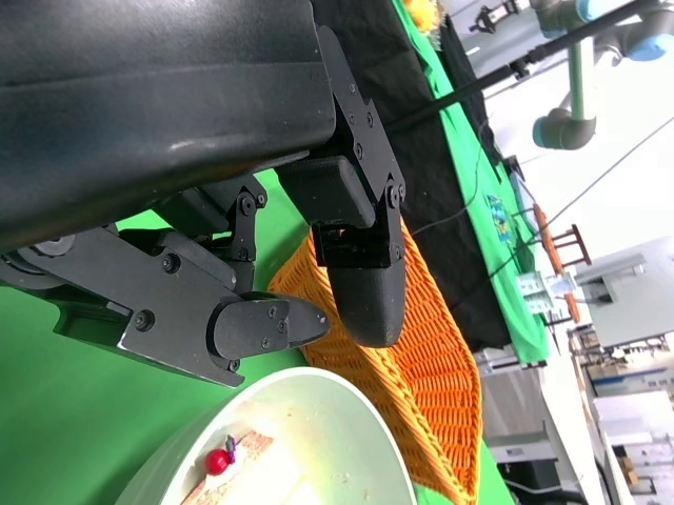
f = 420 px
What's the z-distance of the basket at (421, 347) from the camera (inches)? Approximately 19.8 in
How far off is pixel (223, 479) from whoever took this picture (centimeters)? Approximately 23.6 cm
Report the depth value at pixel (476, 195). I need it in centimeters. Approximately 95.5 cm
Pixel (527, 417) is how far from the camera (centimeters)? Approximately 128.8 cm
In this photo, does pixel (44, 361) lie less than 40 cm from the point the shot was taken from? Yes
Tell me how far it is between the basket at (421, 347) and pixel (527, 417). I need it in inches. Approximately 39.5 in
